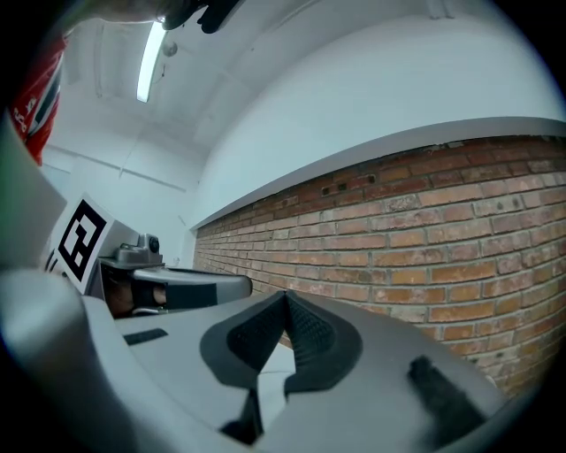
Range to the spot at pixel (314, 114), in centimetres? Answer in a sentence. The depth of the spot at pixel (314, 114) is 53.4 cm.
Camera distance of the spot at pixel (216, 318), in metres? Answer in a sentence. Measured from the camera, the spot at pixel (216, 318) is 0.058 m away.
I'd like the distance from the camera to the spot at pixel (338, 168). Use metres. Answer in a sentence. The range from the camera to the spot at pixel (338, 168) is 0.493 m.
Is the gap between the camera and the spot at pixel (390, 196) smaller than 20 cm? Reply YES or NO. NO
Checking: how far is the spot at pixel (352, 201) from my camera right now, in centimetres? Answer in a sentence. From the viewpoint of this photo, the spot at pixel (352, 201) is 48.6 cm away.
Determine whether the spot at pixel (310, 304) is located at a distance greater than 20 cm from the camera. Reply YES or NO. NO
